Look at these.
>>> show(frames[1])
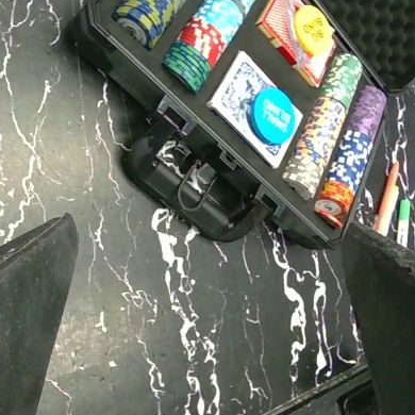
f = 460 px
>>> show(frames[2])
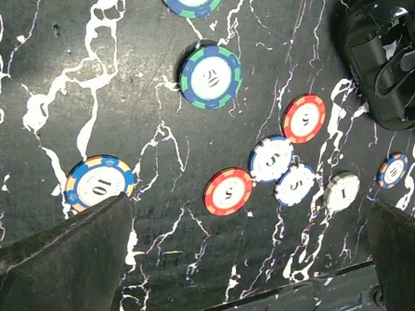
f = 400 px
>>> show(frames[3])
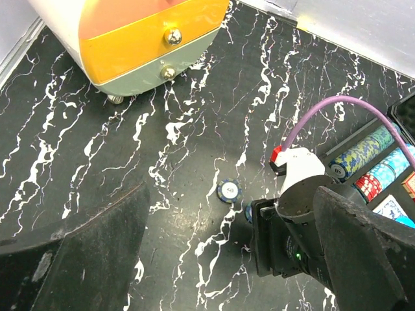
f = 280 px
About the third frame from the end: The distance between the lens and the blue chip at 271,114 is 40.2 cm.
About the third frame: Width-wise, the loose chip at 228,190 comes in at 4.1 cm.
